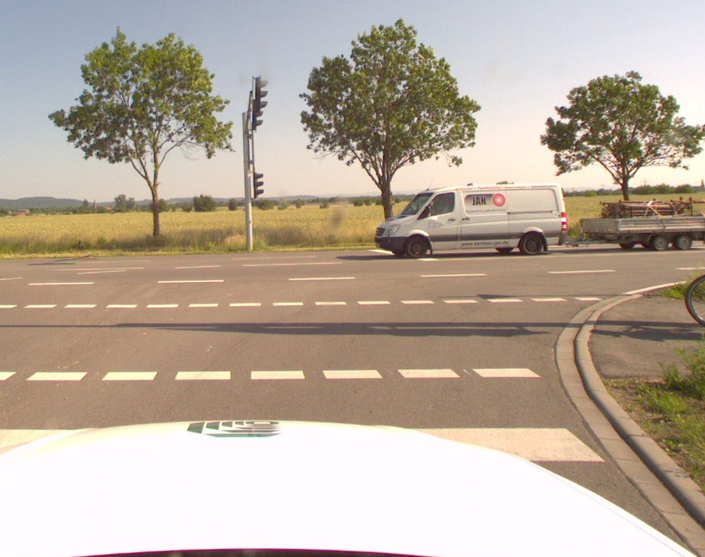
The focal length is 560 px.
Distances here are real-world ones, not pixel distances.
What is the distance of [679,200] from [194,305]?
18.1 meters

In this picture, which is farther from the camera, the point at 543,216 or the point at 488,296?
the point at 543,216

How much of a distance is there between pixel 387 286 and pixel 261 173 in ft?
47.2

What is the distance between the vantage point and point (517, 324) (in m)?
7.96

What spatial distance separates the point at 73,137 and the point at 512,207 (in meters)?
23.8

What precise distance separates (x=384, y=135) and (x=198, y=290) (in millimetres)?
27432

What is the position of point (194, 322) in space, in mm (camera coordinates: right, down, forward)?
(-2189, 614, 7544)

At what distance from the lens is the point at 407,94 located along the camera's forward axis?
35.2 m

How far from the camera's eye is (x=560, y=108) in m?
37.6

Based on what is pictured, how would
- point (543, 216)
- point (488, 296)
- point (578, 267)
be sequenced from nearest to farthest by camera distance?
point (488, 296)
point (578, 267)
point (543, 216)

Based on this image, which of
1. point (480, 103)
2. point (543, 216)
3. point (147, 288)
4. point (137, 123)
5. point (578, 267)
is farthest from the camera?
point (480, 103)

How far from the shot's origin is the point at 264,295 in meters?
10.2

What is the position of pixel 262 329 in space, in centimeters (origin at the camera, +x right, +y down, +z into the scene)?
(-118, 65, 719)

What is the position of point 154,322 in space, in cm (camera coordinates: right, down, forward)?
(-277, 63, 756)

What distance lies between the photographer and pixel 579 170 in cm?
4160

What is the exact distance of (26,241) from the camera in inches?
1210

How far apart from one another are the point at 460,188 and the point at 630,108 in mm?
21220

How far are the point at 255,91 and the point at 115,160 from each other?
20197 millimetres

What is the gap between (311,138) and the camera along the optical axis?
3497cm

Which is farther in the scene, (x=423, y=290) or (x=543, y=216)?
(x=543, y=216)

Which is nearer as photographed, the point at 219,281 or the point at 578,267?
the point at 219,281

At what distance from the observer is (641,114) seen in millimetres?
34623

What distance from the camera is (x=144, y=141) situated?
1344 inches
